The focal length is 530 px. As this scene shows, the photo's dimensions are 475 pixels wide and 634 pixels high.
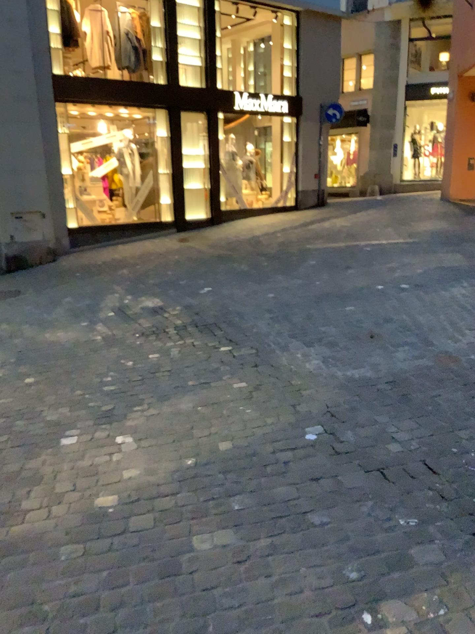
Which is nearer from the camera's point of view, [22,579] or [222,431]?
[22,579]

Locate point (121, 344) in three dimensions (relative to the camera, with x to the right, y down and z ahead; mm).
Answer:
(-1056, 313, 4832)

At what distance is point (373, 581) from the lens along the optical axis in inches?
68.8

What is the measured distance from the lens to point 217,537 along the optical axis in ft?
6.70

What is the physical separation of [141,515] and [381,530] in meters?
0.98

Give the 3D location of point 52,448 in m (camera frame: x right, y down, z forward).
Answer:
(-1.02, 0.77, 2.92)

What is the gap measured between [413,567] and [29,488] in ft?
5.76

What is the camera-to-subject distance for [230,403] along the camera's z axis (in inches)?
131

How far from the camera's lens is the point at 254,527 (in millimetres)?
2078

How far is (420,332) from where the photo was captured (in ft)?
13.9

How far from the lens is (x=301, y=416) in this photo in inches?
120

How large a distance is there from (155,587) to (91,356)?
298 cm

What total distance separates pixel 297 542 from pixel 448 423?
1.22 meters

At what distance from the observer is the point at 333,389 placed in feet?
11.1

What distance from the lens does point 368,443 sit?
2.64m

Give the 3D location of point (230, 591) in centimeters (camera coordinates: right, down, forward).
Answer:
(-2, 95, 177)

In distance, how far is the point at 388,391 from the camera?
324 centimetres

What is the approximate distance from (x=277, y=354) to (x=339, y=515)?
82.5 inches

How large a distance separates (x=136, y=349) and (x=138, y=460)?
2045 millimetres
